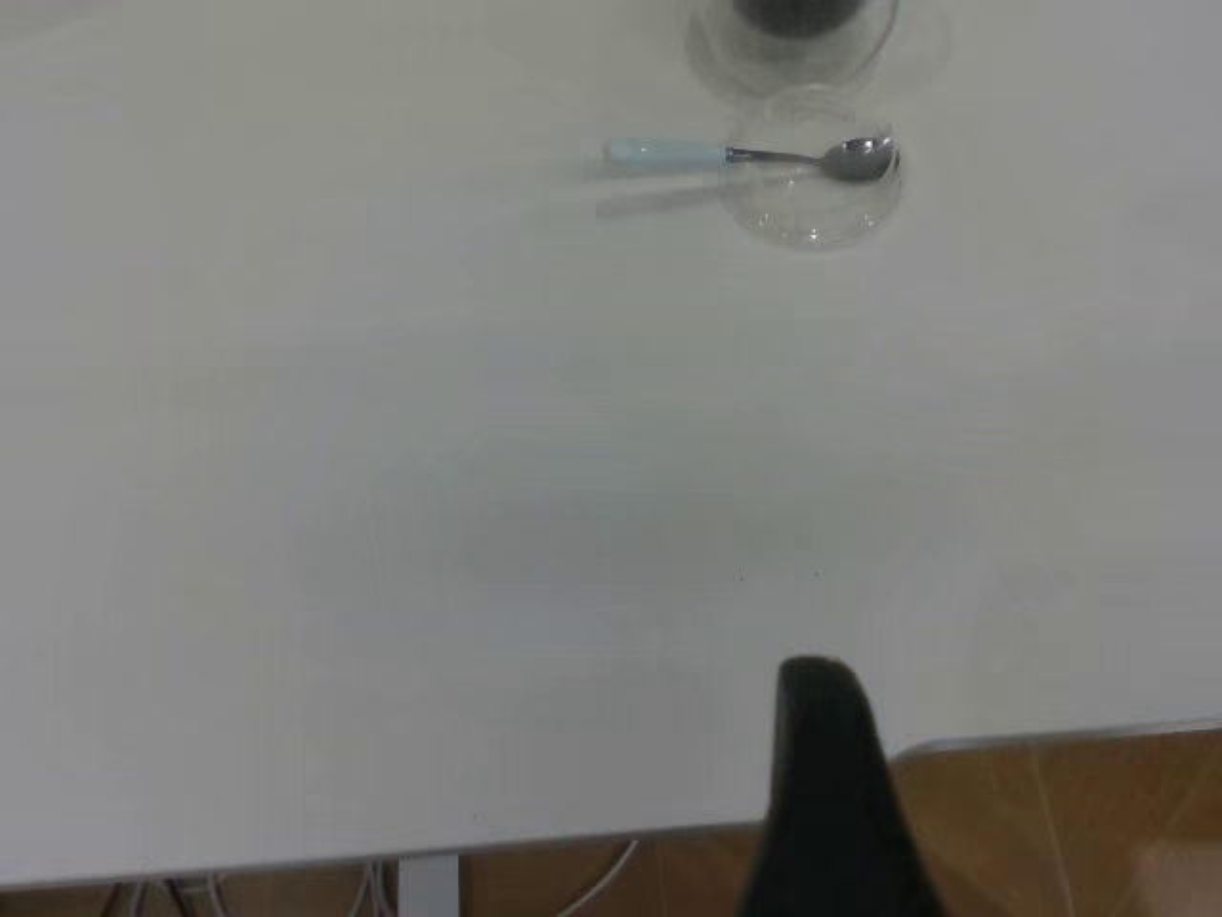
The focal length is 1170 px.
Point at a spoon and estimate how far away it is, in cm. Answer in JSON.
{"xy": [863, 157], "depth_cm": 57.1}
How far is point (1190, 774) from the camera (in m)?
1.132
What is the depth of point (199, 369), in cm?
53.5
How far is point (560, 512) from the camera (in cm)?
50.2
